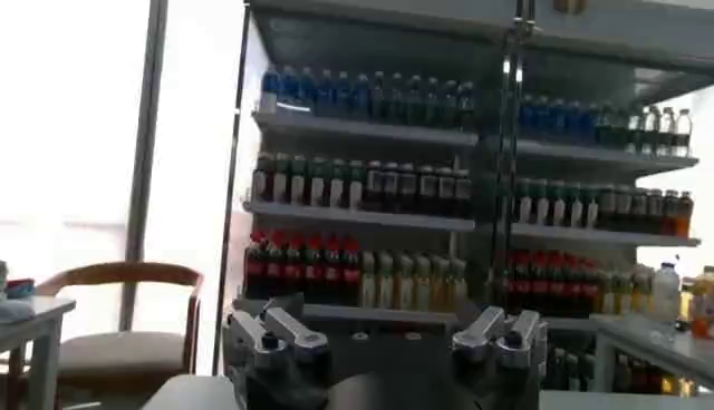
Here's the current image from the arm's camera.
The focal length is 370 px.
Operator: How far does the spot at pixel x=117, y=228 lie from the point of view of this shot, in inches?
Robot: 75 in.
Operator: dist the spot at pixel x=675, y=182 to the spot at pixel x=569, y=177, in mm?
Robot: 684 mm.
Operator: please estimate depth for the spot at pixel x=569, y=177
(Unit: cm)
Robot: 178 cm.
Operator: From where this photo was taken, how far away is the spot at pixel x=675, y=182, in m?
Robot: 1.94 m.
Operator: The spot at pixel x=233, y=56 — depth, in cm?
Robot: 195 cm.
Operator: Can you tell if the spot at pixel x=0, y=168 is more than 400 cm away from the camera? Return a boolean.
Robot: False
